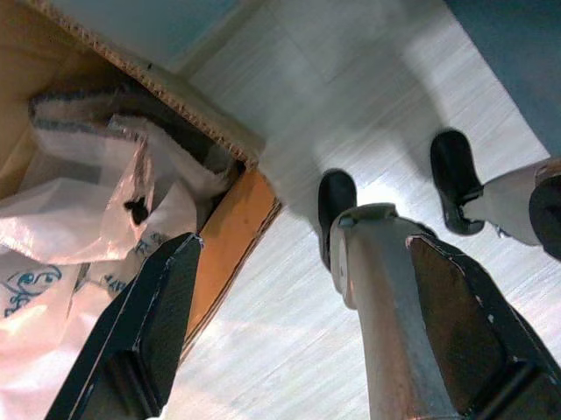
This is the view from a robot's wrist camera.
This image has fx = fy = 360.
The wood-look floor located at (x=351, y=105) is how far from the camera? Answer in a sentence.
Seen from the camera, the wood-look floor located at (x=351, y=105) lies at a depth of 61.0 centimeters.

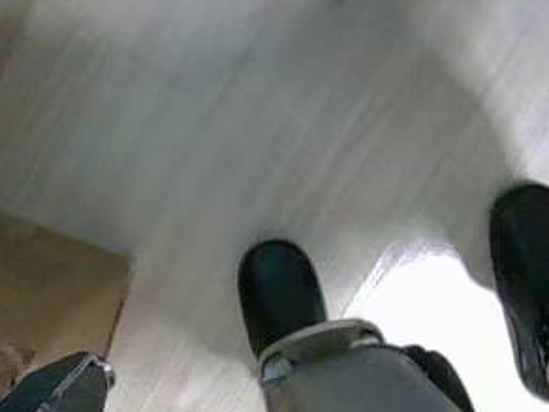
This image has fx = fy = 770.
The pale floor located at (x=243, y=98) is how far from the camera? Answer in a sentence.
Seen from the camera, the pale floor located at (x=243, y=98) lies at a depth of 65.2 centimeters.

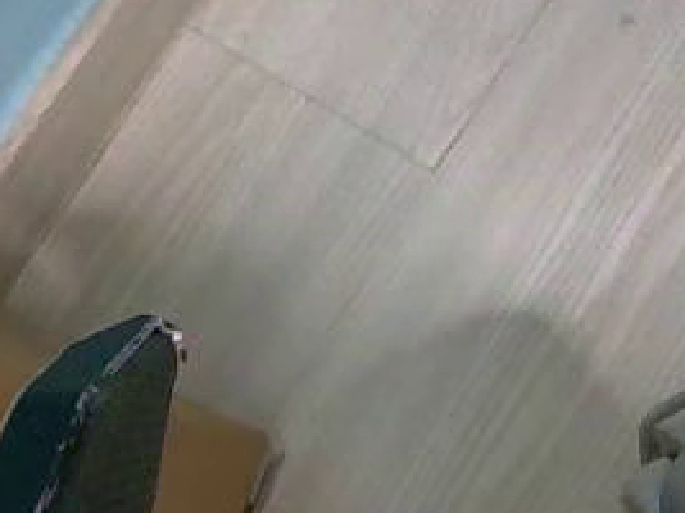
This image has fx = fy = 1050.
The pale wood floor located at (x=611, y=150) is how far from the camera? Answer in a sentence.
Seen from the camera, the pale wood floor located at (x=611, y=150) lies at a depth of 57.0 centimeters.

